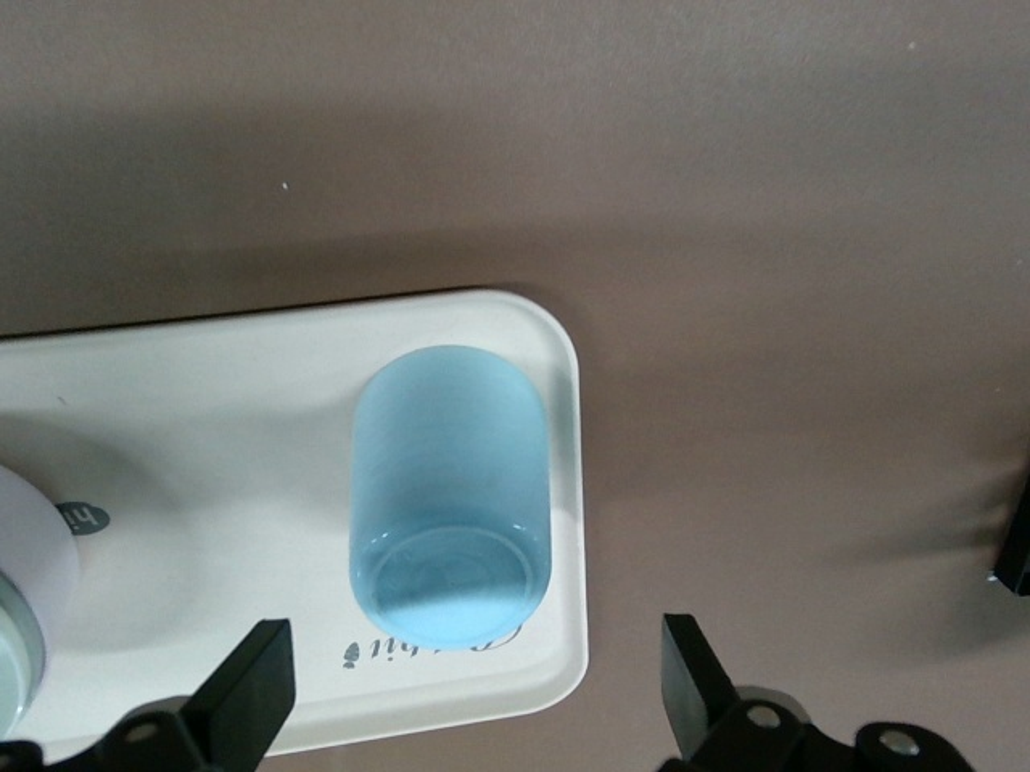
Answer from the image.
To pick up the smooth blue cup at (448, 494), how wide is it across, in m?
Roughly 0.059 m
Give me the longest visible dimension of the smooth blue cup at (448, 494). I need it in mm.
Roughly 101 mm
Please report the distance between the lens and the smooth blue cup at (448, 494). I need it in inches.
Roughly 6.5 in
